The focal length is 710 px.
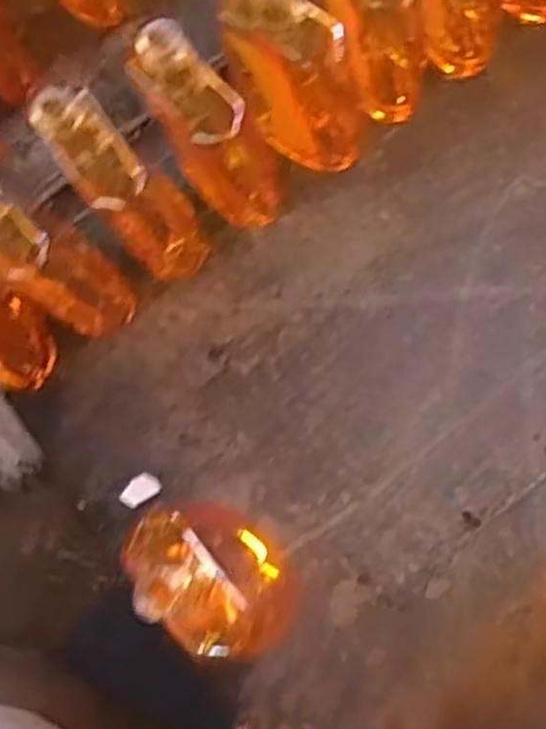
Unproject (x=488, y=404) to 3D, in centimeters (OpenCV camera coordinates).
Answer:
(17.9, 3.3, 55.4)

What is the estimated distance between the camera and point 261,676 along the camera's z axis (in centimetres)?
54.4

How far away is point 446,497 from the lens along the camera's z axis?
21.62 inches

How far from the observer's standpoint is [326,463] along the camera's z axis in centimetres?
57.4

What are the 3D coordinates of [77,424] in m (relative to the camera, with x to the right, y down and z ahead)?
(-0.149, 0.050, 0.623)

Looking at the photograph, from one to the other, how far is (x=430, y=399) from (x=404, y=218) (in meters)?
0.161

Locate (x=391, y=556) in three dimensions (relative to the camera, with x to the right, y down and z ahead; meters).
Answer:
(0.097, 0.150, 0.541)

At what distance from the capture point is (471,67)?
60.0 cm

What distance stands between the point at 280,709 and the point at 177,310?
0.327 meters

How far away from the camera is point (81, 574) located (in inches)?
34.84

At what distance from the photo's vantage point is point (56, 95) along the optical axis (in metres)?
0.465

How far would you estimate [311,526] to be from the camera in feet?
1.834

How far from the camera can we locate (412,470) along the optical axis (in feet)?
1.833

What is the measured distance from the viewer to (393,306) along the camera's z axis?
23.21 inches

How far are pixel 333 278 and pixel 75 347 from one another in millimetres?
222
